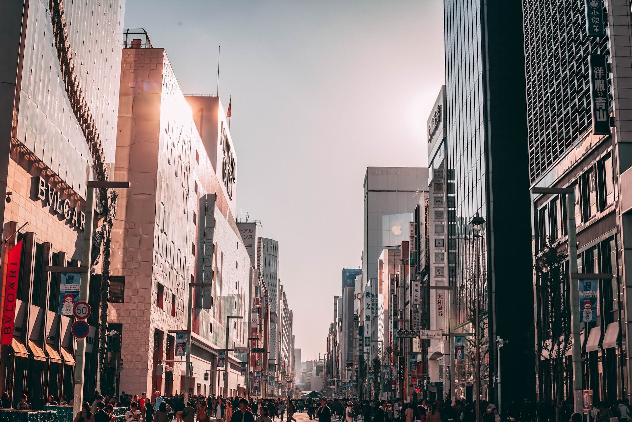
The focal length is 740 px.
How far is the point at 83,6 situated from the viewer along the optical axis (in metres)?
41.1

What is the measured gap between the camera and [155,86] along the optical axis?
185 feet

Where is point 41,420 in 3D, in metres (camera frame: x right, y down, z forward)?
(-8.10, 6.18, 21.89)

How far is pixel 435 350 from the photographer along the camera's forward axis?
79.2 meters

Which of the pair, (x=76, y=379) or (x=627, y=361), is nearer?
(x=76, y=379)

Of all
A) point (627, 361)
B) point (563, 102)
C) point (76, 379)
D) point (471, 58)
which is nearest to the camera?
point (76, 379)

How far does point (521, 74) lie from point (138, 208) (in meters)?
30.9

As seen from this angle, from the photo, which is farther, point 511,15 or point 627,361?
point 511,15

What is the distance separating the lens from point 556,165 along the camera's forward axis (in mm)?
42438

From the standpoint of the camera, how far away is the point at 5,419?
20094 millimetres

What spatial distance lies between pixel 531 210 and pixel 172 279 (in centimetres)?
2955

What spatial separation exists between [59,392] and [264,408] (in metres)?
22.5

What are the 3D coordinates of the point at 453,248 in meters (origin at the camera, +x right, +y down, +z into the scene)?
(13.23, 3.63, 71.25)

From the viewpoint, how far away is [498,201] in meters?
56.4

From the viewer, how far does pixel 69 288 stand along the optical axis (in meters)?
24.8

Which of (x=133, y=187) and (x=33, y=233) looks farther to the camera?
(x=133, y=187)

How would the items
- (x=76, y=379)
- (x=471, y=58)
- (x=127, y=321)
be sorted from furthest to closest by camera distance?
(x=471, y=58)
(x=127, y=321)
(x=76, y=379)

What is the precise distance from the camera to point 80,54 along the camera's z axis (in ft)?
135

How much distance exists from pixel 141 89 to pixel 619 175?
36250 mm

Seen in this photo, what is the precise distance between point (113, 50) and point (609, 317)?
3469cm

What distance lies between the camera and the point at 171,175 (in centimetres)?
6053

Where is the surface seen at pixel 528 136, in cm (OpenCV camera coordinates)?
(1412, -495, 4919)

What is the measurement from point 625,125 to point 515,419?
15219 mm
